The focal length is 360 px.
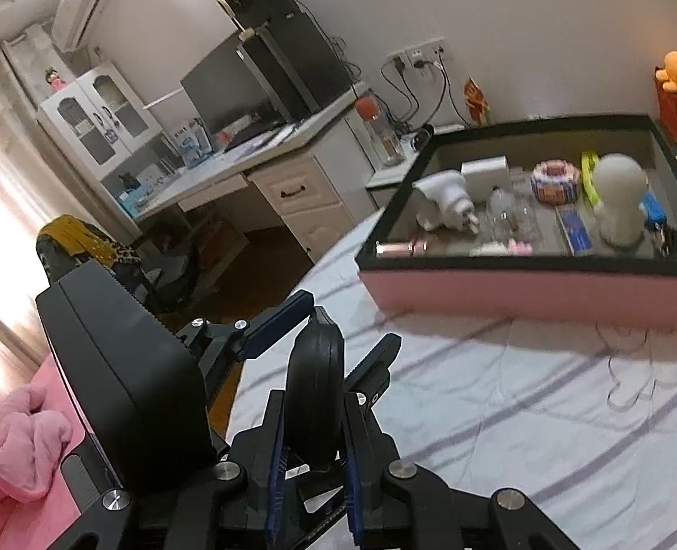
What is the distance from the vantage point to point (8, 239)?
1482 millimetres

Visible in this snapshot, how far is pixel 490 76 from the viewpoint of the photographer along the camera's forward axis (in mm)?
1071

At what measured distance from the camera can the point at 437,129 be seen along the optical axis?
129.9 cm

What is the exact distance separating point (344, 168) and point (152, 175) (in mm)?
1592

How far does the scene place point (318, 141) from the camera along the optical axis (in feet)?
3.543

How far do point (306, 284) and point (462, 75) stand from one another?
45.24 inches

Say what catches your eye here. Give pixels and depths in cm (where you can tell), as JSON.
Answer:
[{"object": "monitor", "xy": [231, 89], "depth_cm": 143.1}, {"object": "white figurine", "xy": [621, 194]}]

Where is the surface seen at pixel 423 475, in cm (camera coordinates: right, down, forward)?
(2.0, 4.4, 7.0)

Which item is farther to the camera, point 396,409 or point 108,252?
point 108,252

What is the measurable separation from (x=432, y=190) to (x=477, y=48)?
42.52 inches

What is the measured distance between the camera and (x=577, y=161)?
0.324m

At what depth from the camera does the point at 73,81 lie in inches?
61.87

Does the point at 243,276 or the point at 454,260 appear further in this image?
the point at 243,276

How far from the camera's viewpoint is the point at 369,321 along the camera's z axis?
1.027 feet

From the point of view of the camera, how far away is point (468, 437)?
0.633 feet

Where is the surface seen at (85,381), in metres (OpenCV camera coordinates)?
(-0.054, 0.022, 0.061)

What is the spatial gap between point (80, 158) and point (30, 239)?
587 mm

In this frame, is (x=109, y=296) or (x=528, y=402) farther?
(x=528, y=402)
